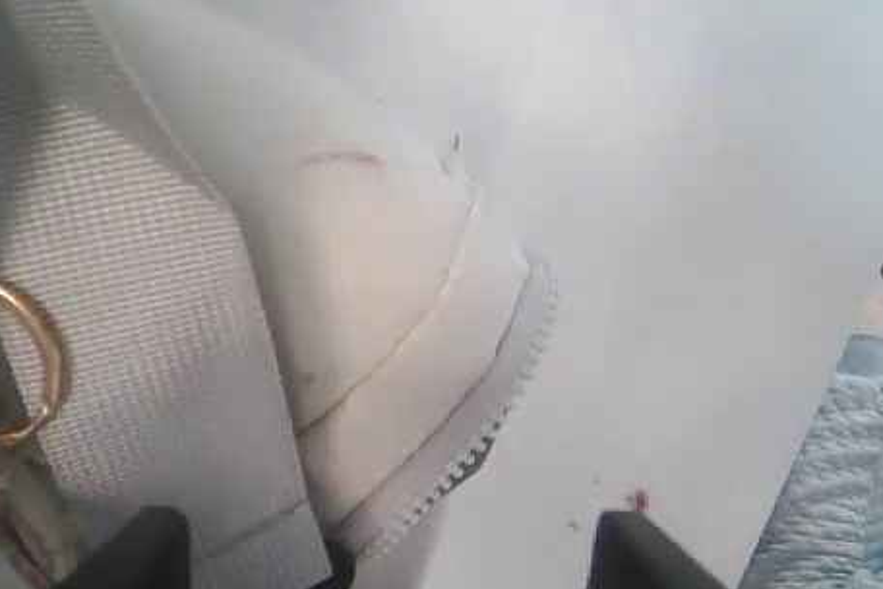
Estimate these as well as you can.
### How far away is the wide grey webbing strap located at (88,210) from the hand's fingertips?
approx. 0.069 m

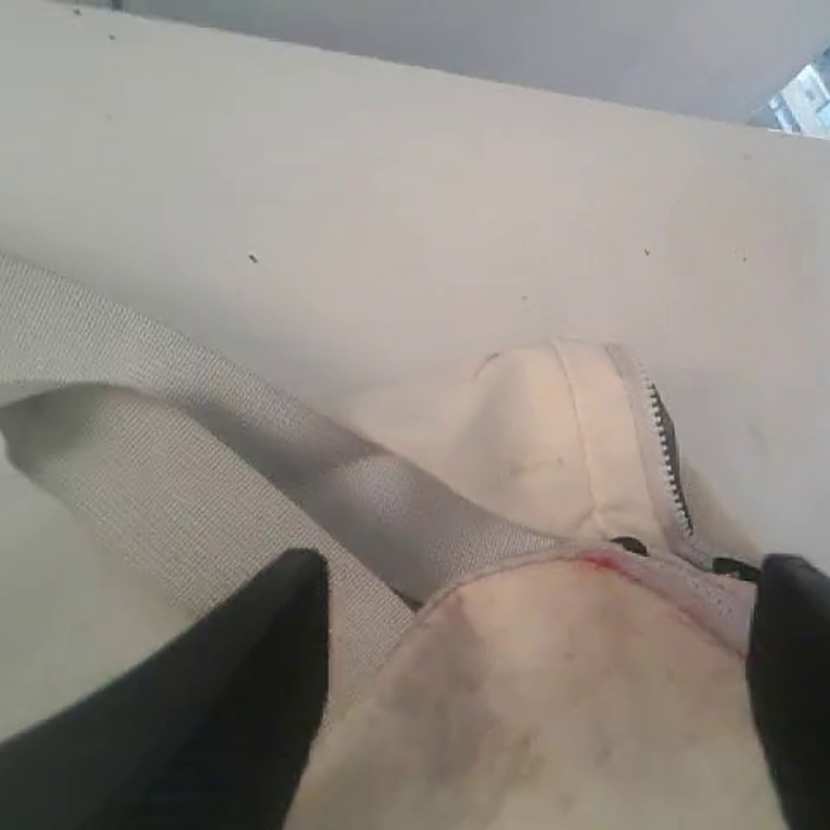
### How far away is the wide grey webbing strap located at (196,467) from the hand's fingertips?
approx. 0.176 m

